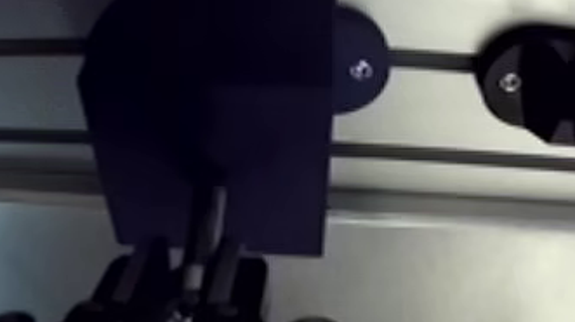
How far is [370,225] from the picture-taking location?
307mm

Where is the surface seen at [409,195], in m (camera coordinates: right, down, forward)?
(0.056, 0.016, 0.307)

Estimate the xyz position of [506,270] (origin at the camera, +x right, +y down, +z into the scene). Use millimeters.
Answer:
(112, 56, 327)

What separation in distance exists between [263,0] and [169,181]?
66 mm

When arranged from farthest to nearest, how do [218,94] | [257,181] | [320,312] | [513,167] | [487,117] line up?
[320,312] > [513,167] > [487,117] > [257,181] > [218,94]

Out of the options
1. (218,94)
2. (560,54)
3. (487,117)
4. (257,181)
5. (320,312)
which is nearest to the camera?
(218,94)

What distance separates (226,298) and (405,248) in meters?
0.188

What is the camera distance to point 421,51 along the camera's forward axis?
0.259m

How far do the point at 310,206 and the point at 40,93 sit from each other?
141 mm

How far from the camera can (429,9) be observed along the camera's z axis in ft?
0.787

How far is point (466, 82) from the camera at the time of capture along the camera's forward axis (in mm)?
261

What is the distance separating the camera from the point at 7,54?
0.877 feet

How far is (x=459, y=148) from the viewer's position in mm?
289

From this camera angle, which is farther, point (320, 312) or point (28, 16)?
point (320, 312)

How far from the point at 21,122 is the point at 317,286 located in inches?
6.74

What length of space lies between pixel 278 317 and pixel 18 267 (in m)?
0.153

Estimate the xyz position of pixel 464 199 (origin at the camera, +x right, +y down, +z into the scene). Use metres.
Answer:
(0.083, 0.018, 0.306)

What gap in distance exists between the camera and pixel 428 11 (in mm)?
241

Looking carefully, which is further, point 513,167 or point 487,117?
point 513,167

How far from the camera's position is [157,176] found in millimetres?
209

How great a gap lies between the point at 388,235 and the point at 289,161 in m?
0.128

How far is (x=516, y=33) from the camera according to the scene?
24.0 centimetres
